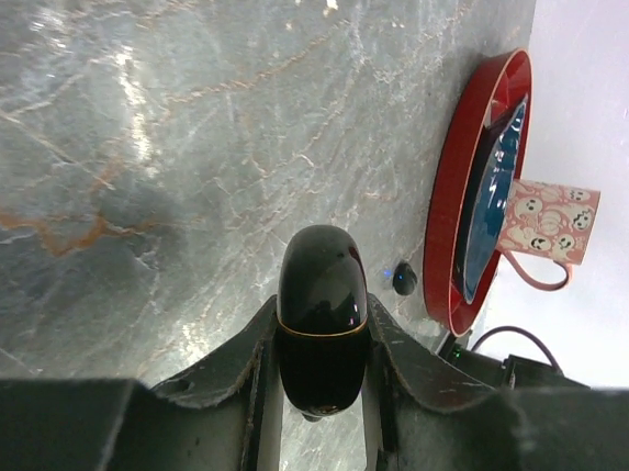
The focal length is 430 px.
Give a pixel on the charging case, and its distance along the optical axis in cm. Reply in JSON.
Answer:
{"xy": [323, 302], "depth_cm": 10.9}

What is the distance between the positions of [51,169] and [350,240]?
0.256 ft

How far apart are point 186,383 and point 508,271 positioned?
76.8 centimetres

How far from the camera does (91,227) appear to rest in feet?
0.375

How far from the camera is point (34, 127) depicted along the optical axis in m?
0.098

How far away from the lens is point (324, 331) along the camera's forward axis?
0.358ft

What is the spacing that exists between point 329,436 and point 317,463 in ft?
0.060

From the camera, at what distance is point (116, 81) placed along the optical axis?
112 mm

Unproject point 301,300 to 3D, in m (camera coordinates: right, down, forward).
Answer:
(-0.003, 0.017, 0.110)

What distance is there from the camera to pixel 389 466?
2.88 inches

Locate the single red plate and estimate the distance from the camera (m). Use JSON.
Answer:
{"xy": [448, 213], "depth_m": 0.339}

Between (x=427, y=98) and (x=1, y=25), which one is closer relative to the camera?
(x=1, y=25)

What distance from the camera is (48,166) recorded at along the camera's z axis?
0.337 feet

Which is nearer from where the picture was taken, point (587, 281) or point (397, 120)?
point (397, 120)

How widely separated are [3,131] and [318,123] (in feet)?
0.405

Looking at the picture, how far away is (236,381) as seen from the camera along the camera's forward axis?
7.5 centimetres

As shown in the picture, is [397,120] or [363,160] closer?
[363,160]

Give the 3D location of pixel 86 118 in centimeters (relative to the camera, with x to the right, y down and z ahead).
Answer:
(-5.6, -2.9, 10.7)

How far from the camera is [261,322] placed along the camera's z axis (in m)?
0.114
